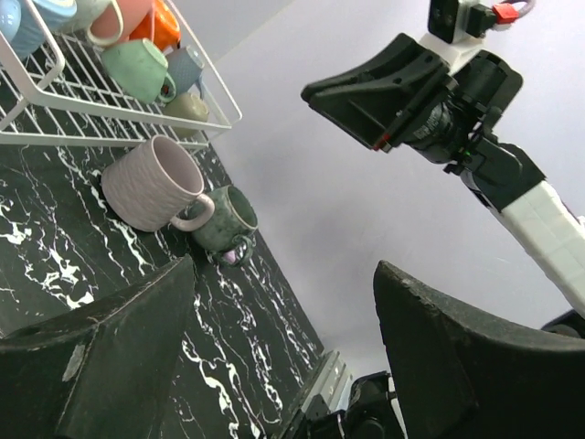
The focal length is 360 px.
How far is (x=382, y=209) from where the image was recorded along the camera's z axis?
2.488ft

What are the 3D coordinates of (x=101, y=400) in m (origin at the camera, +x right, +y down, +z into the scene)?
(-0.040, 0.039, 0.077)

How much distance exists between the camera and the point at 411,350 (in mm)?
102

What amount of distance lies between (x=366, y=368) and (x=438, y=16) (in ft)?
2.236

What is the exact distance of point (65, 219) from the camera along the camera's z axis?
0.363 metres

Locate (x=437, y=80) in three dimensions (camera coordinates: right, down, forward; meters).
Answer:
(0.136, -0.127, 0.318)

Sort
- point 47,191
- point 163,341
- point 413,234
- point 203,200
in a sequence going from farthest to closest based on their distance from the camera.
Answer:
1. point 413,234
2. point 203,200
3. point 47,191
4. point 163,341

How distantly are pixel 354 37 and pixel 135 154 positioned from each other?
58.7 centimetres

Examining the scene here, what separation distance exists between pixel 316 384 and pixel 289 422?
0.148 metres

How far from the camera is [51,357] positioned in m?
0.061

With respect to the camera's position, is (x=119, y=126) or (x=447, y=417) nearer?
(x=447, y=417)

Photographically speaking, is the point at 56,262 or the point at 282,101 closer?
the point at 56,262

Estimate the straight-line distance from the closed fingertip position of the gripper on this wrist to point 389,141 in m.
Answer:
0.249

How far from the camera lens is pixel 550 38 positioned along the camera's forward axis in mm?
644

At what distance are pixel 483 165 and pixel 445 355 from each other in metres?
0.357

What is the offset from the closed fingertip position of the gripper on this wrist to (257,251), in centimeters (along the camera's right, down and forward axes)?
(-5.7, 4.1, 59.2)

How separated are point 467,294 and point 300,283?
345mm

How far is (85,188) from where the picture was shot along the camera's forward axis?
0.410m

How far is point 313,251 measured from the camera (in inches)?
31.66

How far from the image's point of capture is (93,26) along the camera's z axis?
48.4 centimetres

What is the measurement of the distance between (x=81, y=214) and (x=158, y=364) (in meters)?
0.335

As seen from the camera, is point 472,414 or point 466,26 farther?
point 466,26

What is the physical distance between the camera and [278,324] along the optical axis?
2.116ft

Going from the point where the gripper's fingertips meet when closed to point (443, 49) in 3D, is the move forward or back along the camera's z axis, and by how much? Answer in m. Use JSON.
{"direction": "forward", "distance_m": 0.184}

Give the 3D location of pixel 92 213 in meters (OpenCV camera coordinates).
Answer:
(-0.217, -0.010, 0.400)

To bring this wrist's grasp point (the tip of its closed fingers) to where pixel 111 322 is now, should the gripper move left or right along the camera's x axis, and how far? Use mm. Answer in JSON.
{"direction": "left", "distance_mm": 38}

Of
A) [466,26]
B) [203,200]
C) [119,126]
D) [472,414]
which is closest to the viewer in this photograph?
[472,414]
